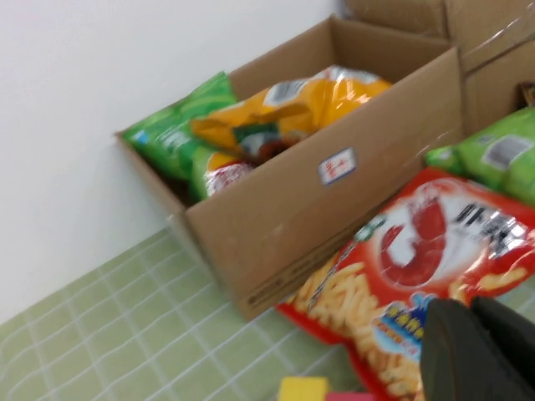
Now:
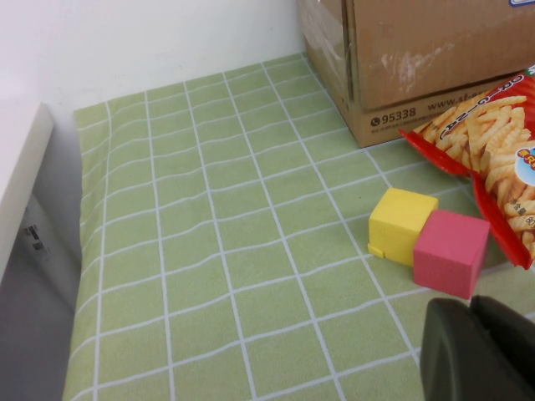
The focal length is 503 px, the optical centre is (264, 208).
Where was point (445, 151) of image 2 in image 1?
[316, 322]
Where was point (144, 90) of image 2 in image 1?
[21, 311]
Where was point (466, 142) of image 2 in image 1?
[330, 316]
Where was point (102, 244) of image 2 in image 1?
out of view
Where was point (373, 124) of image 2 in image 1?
[251, 302]
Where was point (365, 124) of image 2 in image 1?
[245, 305]
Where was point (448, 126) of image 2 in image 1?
[311, 299]
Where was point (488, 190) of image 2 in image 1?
[361, 360]
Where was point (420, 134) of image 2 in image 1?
[291, 306]
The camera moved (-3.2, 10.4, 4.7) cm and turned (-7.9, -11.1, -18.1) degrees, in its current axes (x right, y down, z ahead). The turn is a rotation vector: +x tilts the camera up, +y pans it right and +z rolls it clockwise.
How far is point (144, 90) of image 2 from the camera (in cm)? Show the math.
Match in image 1: (21, 311)
Lens distortion: small
Without the rotation = (21, 311) rotated by (7.9, 11.1, 18.1) degrees = (125, 177)
Shift in y = 177 - 90 = 87 px
Pixels from centre = 177 - 208 = -31 px
Depth = (focal length · move down - pixels from centre · move ahead) / shift = (503 · 10.4 - (-31) · 4.7) / 87 = (5231.2 - (-145.7)) / 87 = 5376.9 / 87 = 61.8 cm
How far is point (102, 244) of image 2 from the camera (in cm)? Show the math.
Match in image 1: out of view, so can't triangulate
Estimated depth ≈ 43.0 cm
